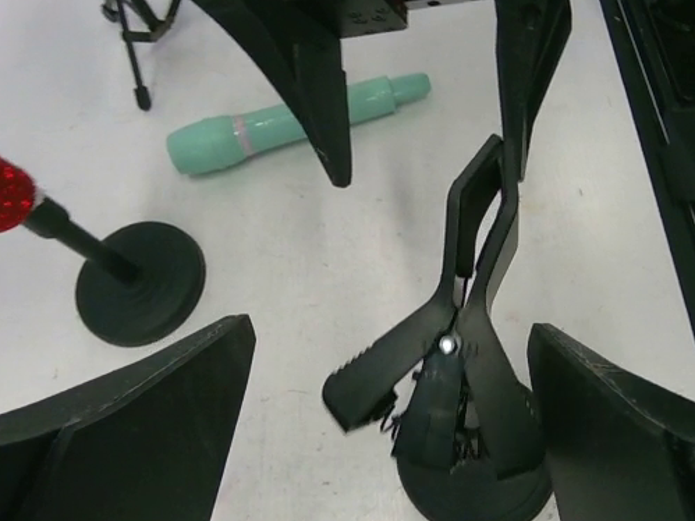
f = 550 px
side shift to align with the mint green microphone at pixel 215,144 (millimeters; use signs: + is left): 161
depth to the mint green microphone at pixel 215,144 (millimeters): 464
